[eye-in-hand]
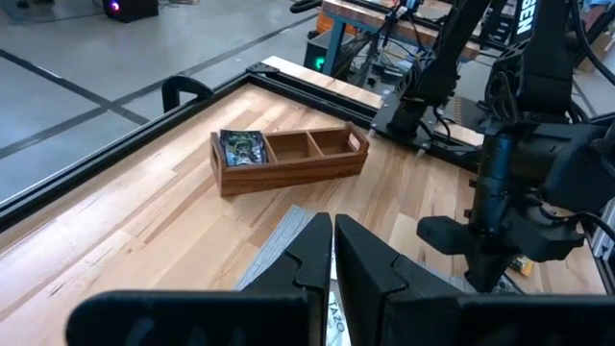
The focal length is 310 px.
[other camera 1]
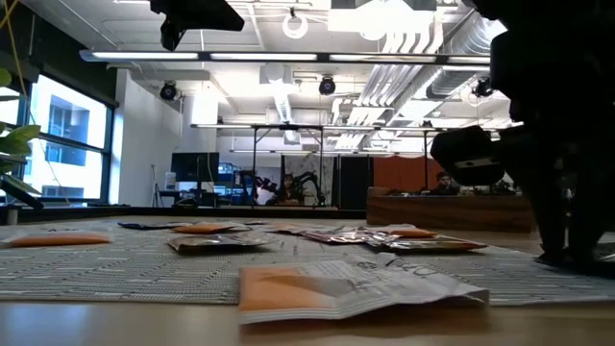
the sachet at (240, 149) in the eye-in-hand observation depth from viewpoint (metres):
0.46
